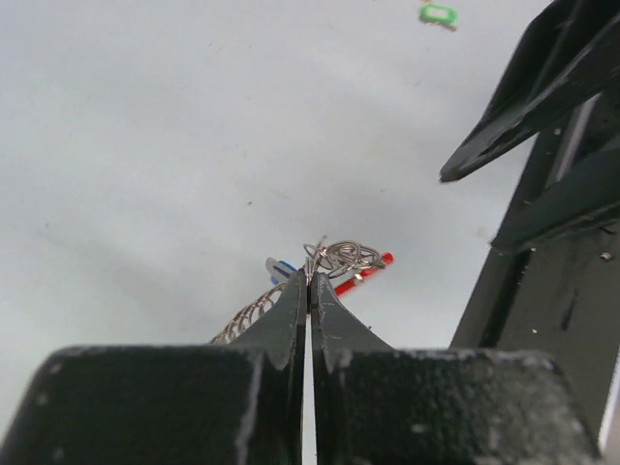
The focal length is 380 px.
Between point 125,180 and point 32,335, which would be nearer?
point 32,335

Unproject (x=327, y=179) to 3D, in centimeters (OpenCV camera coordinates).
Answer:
(1.6, -6.2, 41.9)

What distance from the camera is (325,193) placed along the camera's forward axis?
1.356ft

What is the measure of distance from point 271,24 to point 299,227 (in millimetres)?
281

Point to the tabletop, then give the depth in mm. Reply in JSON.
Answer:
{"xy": [146, 146], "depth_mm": 407}

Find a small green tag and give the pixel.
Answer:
(439, 13)

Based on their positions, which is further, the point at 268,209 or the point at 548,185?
the point at 548,185

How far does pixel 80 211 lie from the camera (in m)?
0.38

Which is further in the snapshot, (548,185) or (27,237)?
(548,185)

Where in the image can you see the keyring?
[340,258]

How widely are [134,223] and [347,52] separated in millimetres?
332

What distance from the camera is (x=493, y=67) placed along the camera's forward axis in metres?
0.51

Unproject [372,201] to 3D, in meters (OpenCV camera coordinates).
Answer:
(0.065, -0.037, 0.417)

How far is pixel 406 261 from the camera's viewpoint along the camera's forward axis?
1.312ft

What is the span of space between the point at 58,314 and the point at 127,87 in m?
0.26

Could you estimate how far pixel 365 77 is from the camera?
1.554 feet

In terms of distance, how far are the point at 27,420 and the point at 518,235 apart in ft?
0.53

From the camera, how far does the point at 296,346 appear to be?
0.08 meters

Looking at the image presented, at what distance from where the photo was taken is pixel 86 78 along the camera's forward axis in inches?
16.84

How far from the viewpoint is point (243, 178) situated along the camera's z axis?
408 mm
